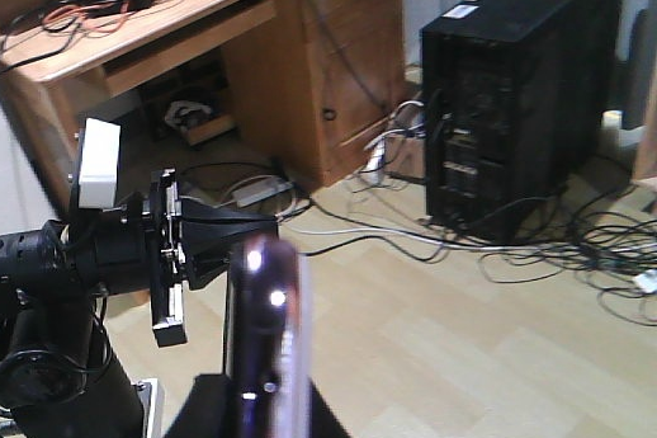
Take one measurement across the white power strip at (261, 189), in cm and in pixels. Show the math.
True span: about 19.5 cm
Edges: (235, 200), (287, 180)
Apparent span = sqrt((287 - 235)^2 + (200 - 180)^2) = 56 px
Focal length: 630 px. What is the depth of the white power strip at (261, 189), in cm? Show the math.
Distance = focal length * true span / apparent span = 630 * 19.5 / 56 = 219.4 cm
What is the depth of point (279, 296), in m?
0.09
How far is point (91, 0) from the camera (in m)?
1.67
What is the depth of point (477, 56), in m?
1.47
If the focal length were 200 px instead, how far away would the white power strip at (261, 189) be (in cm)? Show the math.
Distance = focal length * true span / apparent span = 200 * 19.5 / 56 = 69.6 cm
